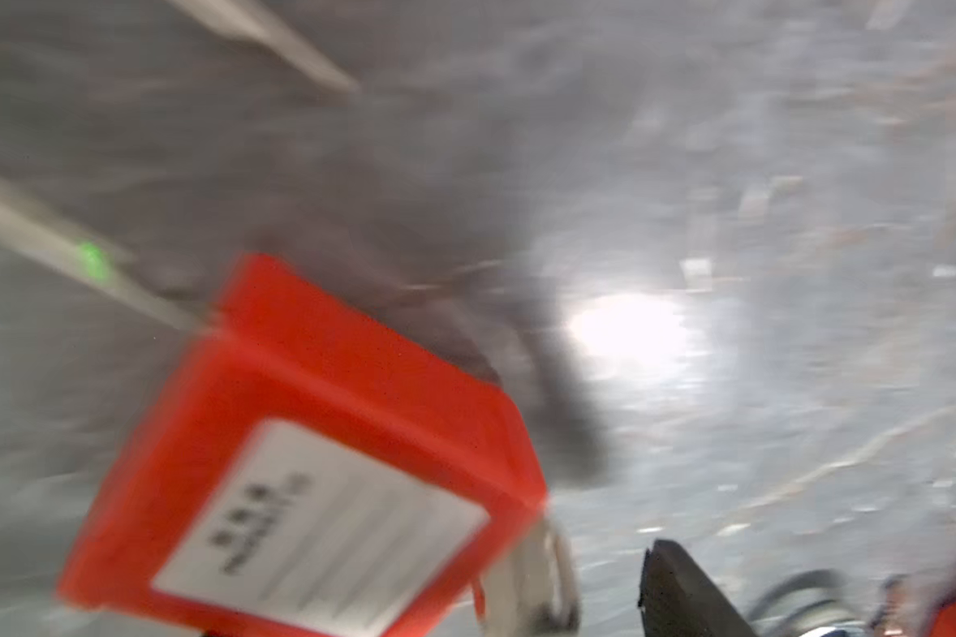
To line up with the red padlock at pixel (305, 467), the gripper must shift left.
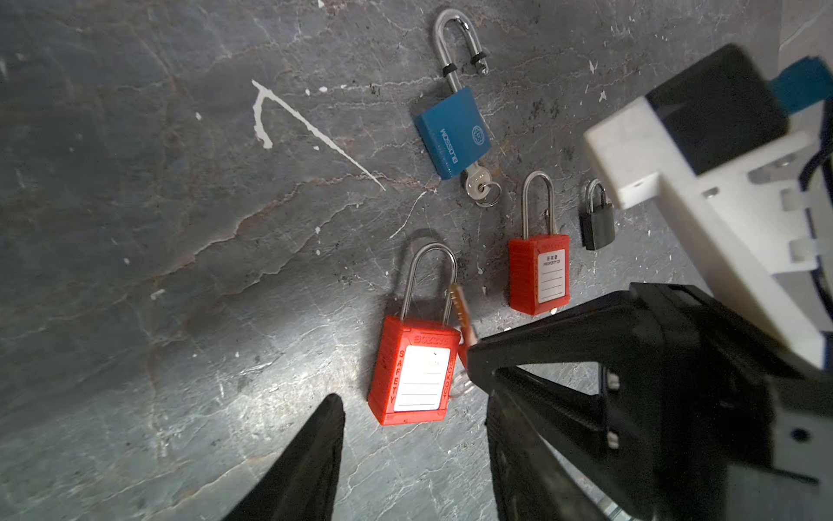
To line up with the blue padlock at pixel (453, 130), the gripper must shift right.
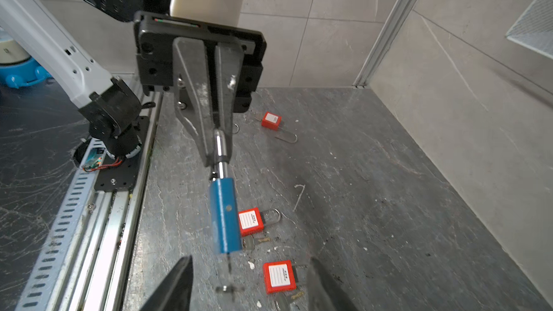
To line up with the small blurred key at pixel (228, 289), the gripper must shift left.
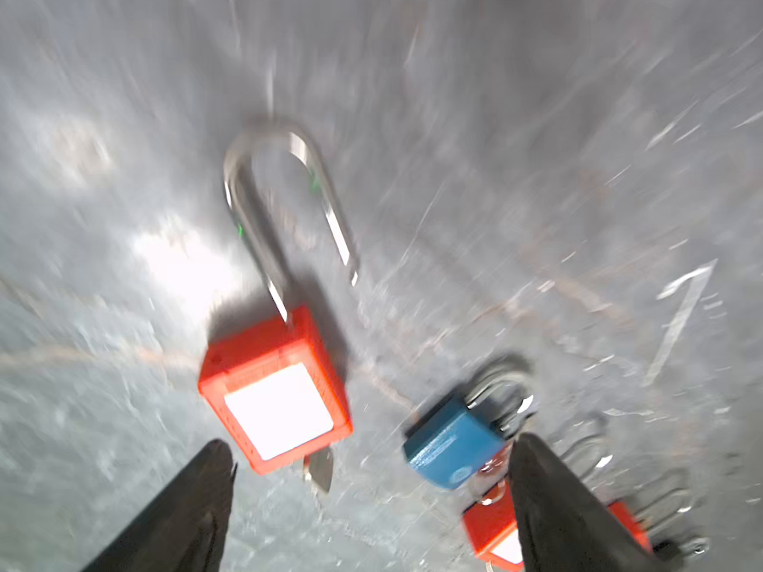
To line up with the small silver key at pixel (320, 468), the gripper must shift left.
